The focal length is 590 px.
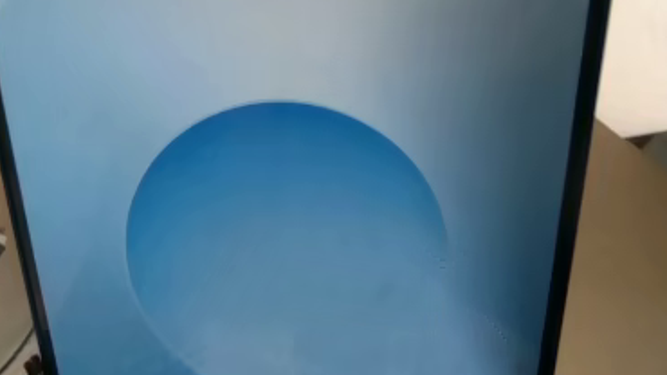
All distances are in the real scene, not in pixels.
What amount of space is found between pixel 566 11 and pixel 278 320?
2.18 inches

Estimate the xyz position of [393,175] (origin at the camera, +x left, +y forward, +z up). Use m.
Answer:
(-0.008, 0.079, 0.002)

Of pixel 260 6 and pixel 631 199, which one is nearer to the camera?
pixel 260 6

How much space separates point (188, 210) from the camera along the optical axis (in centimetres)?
8.0

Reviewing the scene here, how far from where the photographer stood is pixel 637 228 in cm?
85.3

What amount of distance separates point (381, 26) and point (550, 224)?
34 mm

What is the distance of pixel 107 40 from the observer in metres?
0.074

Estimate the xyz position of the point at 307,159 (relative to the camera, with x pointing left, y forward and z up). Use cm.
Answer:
(0.4, 7.9, 0.4)

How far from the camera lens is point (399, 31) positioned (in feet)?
0.243

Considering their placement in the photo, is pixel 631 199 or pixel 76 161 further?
pixel 631 199

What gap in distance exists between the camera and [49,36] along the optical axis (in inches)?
2.89

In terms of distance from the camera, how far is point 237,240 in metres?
0.081

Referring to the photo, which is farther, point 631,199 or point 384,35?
point 631,199

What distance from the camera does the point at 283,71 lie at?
0.075 m

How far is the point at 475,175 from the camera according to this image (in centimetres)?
7.8

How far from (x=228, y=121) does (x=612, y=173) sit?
34.82 inches

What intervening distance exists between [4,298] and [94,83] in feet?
1.272

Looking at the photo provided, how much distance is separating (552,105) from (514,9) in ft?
0.042

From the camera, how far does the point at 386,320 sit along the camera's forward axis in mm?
84

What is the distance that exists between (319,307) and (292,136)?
0.082ft

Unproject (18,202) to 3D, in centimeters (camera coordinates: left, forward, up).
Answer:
(4.4, 7.9, -0.2)
